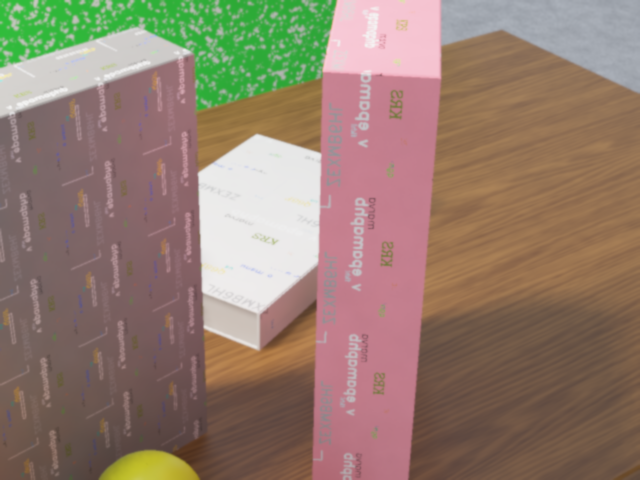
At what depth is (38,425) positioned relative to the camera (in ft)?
2.225

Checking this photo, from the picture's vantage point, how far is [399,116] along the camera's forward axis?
0.560 meters

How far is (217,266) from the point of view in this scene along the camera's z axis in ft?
2.965

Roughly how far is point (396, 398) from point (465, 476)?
0.141 m

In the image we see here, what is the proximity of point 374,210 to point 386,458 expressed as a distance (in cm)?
16.1

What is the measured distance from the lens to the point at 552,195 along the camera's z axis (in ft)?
3.535

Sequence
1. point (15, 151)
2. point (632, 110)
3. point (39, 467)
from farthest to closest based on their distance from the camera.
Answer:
1. point (632, 110)
2. point (39, 467)
3. point (15, 151)

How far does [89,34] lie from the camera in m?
1.259

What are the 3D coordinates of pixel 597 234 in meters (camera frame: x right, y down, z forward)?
(0.237, -0.005, 1.021)

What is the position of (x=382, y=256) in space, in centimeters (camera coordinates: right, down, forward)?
(3.1, 0.8, 60.1)

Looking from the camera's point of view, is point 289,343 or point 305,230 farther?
point 305,230

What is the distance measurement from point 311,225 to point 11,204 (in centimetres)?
38.5

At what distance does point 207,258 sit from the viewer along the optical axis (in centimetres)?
91.3

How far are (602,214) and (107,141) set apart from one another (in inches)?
21.79

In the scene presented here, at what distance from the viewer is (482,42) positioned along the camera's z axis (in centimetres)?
138.3

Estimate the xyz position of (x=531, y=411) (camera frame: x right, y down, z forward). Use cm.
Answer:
(14.5, 11.7, 81.8)

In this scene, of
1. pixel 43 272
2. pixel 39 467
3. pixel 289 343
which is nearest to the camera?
pixel 43 272

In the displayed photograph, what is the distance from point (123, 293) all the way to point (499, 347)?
0.317 metres

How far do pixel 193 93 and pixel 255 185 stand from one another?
0.353m

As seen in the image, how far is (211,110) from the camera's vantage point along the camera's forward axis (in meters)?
1.212

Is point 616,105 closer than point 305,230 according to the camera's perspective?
No

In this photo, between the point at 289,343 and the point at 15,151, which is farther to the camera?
the point at 289,343

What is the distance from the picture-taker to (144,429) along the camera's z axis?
0.745 m
